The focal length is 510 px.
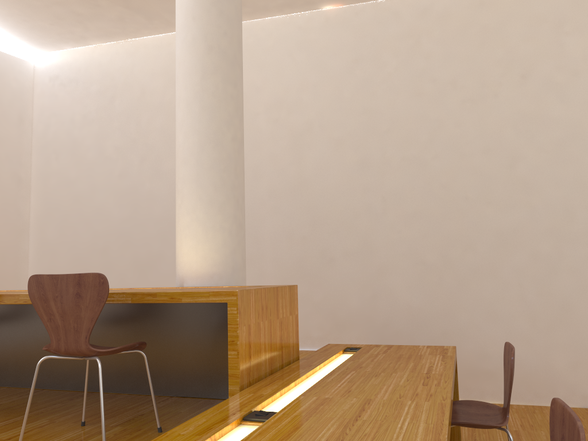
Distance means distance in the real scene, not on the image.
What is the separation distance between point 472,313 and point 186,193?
2.50 meters

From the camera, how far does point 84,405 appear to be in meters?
2.32

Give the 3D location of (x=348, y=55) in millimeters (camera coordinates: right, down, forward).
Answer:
(498, -1498, 4621)

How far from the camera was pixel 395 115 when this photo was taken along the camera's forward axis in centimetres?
444

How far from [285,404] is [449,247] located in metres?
2.77

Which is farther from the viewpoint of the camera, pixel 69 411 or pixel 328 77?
pixel 328 77

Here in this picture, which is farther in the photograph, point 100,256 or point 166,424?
point 100,256

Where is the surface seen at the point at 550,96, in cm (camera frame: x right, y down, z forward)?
(205, -99, 406)

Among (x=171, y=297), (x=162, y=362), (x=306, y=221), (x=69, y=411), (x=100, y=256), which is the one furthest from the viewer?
(x=100, y=256)

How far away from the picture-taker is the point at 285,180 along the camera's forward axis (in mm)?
4700

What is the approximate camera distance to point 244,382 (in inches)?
79.1

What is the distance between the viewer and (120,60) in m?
5.42

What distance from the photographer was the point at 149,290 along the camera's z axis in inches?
87.8

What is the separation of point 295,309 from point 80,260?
3.50m

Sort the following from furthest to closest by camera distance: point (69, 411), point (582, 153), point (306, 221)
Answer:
1. point (306, 221)
2. point (582, 153)
3. point (69, 411)

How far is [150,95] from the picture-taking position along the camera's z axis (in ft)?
17.3

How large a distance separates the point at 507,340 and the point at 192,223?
2.65 metres

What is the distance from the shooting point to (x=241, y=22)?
3304 mm

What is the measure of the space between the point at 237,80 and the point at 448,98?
6.59 ft

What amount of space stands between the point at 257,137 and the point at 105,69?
1.99 metres

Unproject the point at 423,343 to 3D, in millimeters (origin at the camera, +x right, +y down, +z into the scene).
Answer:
(1065, 1013, 4188)

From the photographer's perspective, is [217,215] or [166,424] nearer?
[166,424]

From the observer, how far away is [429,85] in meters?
4.37
